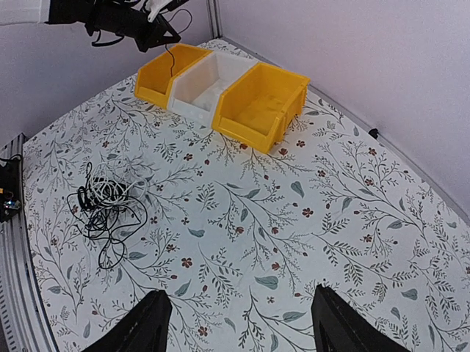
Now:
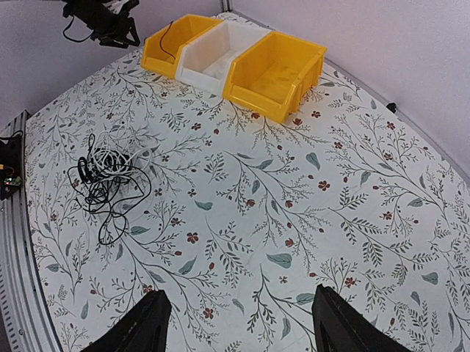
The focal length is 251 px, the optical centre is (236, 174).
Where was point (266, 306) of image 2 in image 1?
[256, 324]
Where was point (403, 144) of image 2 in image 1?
[384, 169]
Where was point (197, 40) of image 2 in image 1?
[188, 72]
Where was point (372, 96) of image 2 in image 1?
[355, 123]
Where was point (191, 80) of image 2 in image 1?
[182, 111]
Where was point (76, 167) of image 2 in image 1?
[74, 194]
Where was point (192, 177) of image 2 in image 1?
[185, 206]
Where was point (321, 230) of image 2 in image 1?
[305, 254]
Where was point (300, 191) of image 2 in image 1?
[285, 218]
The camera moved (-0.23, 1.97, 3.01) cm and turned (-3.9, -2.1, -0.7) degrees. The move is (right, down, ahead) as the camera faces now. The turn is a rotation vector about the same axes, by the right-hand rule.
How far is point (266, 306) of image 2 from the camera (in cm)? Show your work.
Match in image 1: (256, 324)
Lens distortion: too large to triangulate
Estimated depth ≈ 27.5 cm
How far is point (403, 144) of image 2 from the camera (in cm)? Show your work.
Match in image 1: (384, 169)
Lens distortion: too large to triangulate
Estimated depth ≈ 37.1 cm
